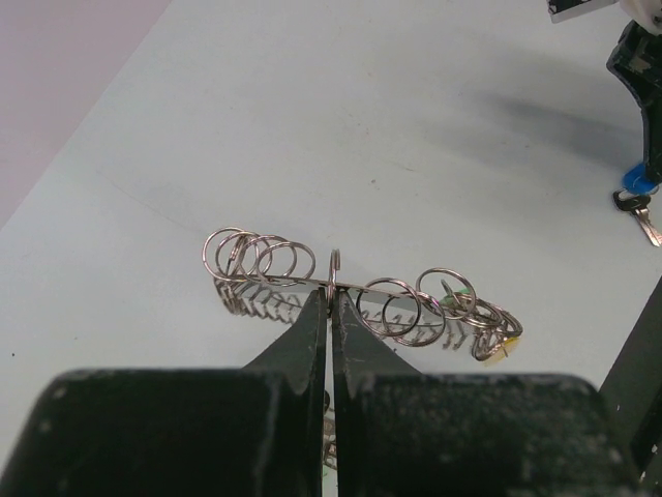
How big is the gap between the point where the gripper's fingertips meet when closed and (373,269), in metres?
0.231

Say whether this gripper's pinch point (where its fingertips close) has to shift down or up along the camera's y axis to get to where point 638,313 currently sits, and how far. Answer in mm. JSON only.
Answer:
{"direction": "down", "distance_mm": 29}

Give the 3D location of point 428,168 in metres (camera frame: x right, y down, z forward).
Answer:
(0.092, -0.081, 0.393)

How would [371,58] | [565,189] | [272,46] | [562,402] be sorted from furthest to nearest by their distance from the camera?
[272,46], [371,58], [565,189], [562,402]

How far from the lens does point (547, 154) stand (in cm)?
36.0

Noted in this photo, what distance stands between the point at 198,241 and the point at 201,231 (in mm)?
12

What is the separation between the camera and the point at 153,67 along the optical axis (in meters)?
0.575

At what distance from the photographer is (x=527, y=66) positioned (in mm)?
395

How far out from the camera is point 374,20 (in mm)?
478

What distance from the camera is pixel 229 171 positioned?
1.549 ft

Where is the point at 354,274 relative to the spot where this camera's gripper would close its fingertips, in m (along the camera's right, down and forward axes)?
(0.020, 0.004, 0.231)

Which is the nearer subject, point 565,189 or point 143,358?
point 565,189

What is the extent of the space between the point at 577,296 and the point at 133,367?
0.424 m

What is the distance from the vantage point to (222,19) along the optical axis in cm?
56.5

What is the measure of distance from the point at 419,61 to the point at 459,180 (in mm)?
155

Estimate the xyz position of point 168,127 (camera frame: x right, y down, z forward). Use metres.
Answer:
(-0.219, -0.163, 0.528)

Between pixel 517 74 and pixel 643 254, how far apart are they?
20.5 centimetres

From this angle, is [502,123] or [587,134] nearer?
[587,134]

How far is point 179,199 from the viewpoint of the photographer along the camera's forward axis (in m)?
0.482

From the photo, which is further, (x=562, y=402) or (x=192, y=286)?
(x=192, y=286)

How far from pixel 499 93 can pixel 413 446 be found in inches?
16.96

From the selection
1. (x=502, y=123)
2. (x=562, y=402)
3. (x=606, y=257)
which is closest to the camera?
(x=562, y=402)

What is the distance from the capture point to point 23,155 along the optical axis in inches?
21.54

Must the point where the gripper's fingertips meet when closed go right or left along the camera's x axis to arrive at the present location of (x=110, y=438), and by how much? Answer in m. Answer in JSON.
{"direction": "left", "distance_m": 0.016}

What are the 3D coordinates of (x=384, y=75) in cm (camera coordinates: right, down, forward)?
(5.5, -19.6, 44.8)

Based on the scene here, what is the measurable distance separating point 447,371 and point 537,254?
12.3 centimetres

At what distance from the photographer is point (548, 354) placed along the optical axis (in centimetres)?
30.9
